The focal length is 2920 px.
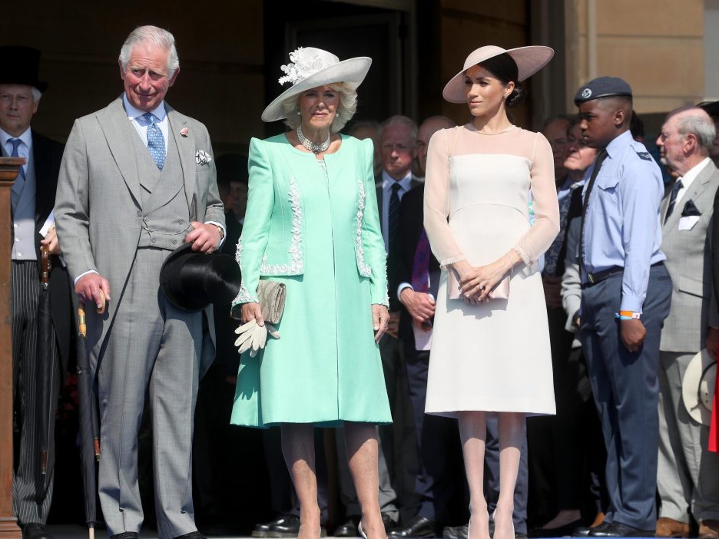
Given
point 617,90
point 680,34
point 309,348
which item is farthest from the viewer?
point 680,34

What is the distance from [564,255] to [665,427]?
1246 mm

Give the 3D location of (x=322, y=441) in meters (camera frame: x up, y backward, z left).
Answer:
(-0.88, -14.94, 0.19)

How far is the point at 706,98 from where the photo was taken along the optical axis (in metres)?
19.9

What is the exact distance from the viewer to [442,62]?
2145 centimetres

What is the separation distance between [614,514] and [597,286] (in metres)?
1.14

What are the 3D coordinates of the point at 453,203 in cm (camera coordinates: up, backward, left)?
(28, -1223, -39)

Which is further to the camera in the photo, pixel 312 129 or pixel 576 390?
pixel 576 390

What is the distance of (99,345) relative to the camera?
12078 millimetres

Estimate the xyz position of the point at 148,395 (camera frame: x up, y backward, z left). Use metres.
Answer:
(-0.54, -12.40, 0.90)

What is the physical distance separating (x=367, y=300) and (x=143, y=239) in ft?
3.19

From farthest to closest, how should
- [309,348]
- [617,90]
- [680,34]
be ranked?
[680,34], [617,90], [309,348]

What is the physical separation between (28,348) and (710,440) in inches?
135

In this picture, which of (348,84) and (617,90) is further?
(617,90)

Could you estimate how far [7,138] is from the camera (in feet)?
43.8

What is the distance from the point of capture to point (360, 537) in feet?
46.9

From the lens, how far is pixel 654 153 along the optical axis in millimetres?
16500

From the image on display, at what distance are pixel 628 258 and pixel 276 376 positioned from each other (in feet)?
8.88

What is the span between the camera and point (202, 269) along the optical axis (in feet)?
39.6

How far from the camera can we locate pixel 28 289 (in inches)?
509

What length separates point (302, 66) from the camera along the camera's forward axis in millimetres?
12266

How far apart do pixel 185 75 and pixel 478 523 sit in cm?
1059
